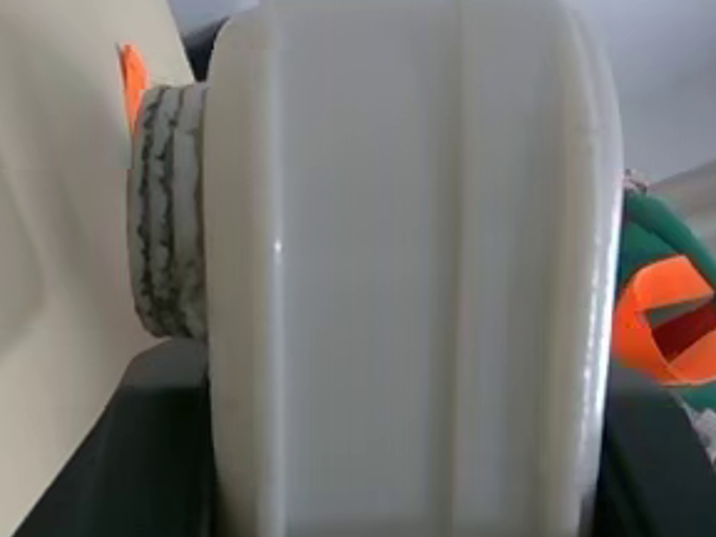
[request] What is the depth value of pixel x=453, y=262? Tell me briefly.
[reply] The depth at pixel x=453, y=262 is 2.5 inches.
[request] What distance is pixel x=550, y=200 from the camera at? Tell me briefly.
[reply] Pixel x=550, y=200 is at a depth of 2.5 inches.
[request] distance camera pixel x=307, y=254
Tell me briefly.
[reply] The range from the camera to pixel x=307, y=254 is 2.5 inches.
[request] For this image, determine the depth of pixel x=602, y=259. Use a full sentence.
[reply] The estimated depth of pixel x=602, y=259 from the camera is 2.5 inches.
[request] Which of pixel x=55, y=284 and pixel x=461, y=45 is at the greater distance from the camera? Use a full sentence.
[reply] Of pixel x=55, y=284 and pixel x=461, y=45, the more distant from the viewpoint is pixel x=55, y=284.
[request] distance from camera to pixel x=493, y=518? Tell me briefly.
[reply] In camera coordinates, pixel x=493, y=518 has a depth of 2.5 inches.
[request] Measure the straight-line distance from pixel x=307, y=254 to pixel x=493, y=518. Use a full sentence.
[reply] The actual distance between pixel x=307, y=254 and pixel x=493, y=518 is close to 0.8 inches.
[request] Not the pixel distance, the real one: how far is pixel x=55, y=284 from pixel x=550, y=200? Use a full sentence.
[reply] The real-world distance between pixel x=55, y=284 and pixel x=550, y=200 is approximately 11.3 inches.
